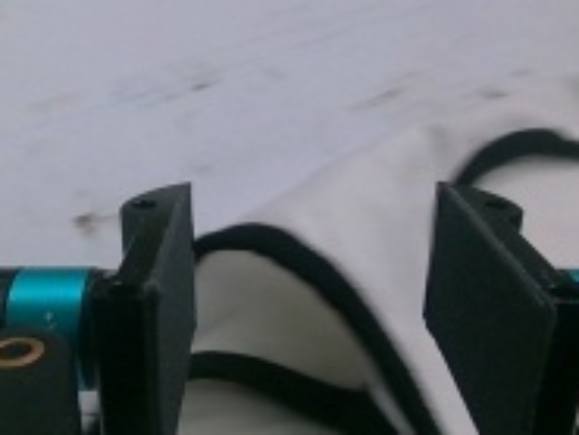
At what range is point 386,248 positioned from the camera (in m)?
0.196

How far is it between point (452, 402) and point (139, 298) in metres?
0.111

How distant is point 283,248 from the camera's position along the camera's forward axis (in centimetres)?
17.2

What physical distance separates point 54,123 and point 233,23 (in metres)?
0.097

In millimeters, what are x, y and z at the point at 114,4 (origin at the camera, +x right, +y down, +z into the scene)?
(-66, -80, 254)

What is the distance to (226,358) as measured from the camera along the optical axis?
0.157 meters

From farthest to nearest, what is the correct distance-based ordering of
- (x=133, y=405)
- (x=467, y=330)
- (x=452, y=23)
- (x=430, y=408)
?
(x=452, y=23) → (x=430, y=408) → (x=467, y=330) → (x=133, y=405)

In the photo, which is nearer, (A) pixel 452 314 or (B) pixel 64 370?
(B) pixel 64 370

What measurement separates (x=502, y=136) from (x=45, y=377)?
0.734 feet

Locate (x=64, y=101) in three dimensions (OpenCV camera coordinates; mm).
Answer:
(-69, -36, 207)

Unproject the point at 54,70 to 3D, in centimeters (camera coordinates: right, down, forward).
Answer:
(-7.6, -4.7, 21.7)

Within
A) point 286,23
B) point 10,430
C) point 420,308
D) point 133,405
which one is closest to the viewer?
point 10,430

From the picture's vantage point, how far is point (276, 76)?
0.250 metres

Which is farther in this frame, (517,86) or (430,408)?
(517,86)

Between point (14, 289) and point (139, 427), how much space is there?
0.023m

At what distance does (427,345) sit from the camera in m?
0.176

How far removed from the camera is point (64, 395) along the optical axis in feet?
0.209

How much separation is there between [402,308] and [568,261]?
6.9 cm

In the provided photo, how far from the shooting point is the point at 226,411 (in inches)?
5.84

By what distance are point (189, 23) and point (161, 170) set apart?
0.086 metres

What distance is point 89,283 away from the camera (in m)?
0.082

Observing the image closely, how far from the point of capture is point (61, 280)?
0.083 meters

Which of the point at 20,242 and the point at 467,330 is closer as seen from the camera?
the point at 467,330
